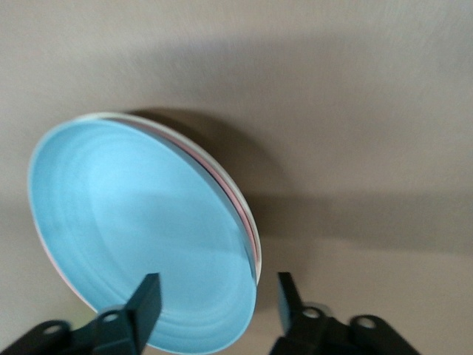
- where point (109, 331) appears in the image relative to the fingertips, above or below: Below.
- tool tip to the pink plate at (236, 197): 5.0 centimeters.
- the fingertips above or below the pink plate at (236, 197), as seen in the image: Below.
